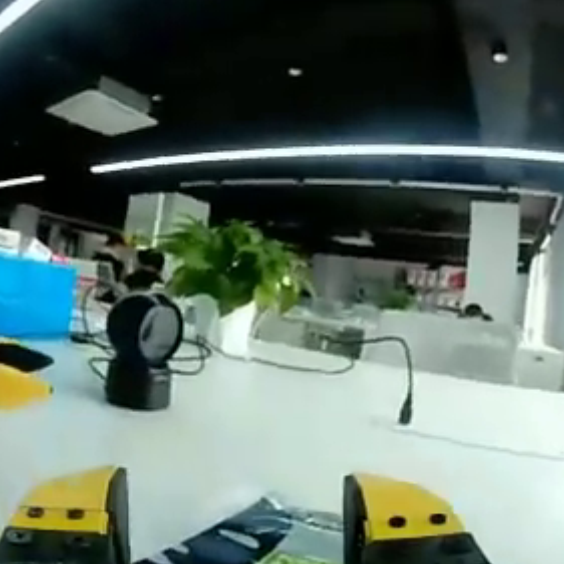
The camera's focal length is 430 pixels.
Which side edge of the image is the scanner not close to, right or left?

right

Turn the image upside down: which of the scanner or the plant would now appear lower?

the plant

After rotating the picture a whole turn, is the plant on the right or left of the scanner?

right

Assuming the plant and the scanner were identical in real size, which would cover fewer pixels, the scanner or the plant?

the plant

